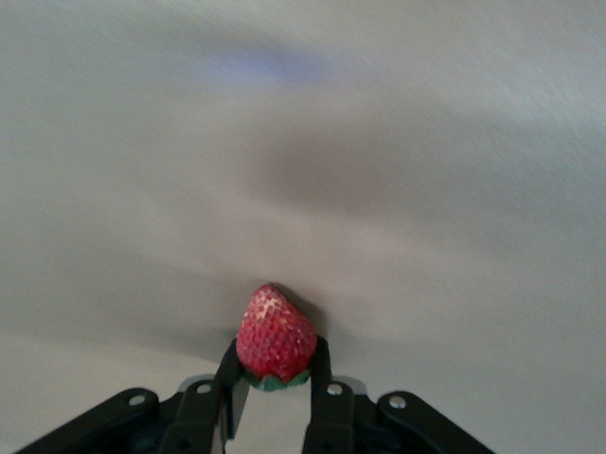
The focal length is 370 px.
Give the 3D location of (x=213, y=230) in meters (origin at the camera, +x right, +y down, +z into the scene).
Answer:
(-0.035, 0.001, 0.139)

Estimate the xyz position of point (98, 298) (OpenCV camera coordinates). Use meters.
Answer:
(-0.088, 0.030, 0.155)

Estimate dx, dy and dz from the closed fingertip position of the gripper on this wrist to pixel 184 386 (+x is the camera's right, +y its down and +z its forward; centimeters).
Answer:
(-4.5, 1.3, 0.3)

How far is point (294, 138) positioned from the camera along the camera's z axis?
0.408 feet

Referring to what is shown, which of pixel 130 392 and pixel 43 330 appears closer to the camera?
pixel 130 392

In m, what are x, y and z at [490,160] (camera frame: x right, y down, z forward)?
(0.063, -0.023, 0.123)

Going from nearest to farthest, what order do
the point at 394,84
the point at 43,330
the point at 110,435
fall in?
the point at 110,435
the point at 394,84
the point at 43,330

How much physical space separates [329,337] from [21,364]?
14.7 centimetres

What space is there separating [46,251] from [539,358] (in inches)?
8.19

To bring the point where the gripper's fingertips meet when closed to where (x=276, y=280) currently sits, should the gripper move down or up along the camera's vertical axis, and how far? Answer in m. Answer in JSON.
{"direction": "up", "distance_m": 0.039}

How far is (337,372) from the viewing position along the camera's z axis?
6.34 inches

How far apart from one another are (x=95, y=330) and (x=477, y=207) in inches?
6.55

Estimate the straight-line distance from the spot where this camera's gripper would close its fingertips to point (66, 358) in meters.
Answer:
0.101

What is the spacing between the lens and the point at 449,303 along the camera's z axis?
14.5cm

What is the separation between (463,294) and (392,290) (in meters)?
0.028

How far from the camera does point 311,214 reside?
134 millimetres

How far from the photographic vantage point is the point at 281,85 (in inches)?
4.66

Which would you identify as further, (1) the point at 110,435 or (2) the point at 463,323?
(2) the point at 463,323

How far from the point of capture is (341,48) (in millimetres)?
113

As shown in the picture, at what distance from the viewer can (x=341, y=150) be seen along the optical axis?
125 mm

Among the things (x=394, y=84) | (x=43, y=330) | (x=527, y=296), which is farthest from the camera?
(x=43, y=330)

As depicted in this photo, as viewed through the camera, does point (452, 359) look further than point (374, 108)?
Yes

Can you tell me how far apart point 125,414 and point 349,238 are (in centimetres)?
9.0

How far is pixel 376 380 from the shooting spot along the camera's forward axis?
16.1cm

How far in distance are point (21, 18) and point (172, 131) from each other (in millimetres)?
56

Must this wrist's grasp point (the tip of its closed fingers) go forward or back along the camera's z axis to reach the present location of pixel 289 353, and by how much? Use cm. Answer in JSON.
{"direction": "back", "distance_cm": 3.5}

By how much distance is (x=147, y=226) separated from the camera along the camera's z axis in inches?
5.53
